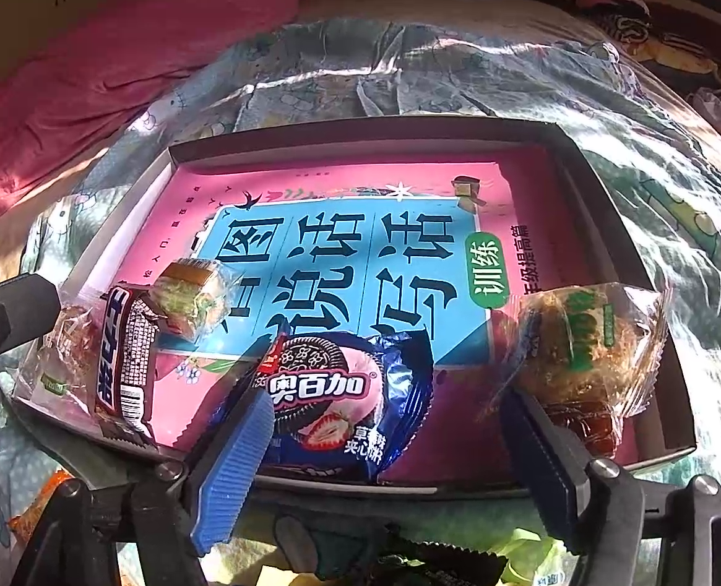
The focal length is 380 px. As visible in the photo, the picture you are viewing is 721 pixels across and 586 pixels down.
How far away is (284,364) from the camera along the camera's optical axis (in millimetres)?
132

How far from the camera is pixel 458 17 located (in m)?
0.74

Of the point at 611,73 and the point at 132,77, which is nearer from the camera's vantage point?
the point at 611,73

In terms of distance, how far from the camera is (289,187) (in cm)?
25.0

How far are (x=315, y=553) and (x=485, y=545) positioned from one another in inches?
2.36

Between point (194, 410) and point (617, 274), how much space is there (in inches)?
8.12

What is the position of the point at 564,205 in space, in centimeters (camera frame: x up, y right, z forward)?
(5.3, 12.1, 19.9)

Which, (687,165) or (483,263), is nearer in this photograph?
(483,263)

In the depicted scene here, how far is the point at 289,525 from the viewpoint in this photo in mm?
120

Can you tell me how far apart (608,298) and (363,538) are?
0.408 feet

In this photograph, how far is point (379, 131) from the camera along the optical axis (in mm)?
249

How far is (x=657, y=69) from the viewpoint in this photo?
2.953ft

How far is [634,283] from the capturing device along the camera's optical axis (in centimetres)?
13.9

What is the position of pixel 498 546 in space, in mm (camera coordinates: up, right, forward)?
(-81, 42, 95)

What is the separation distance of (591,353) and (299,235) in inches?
6.44

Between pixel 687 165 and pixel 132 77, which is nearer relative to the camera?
pixel 687 165

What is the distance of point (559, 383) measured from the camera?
110 millimetres

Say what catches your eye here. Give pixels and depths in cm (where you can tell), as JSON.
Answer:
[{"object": "shallow dark tray", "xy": [593, 182], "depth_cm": 18.0}, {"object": "blue sandwich-cookie pack", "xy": [345, 398], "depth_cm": 12.0}, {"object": "clear-bagged floss cake", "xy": [587, 343]}]
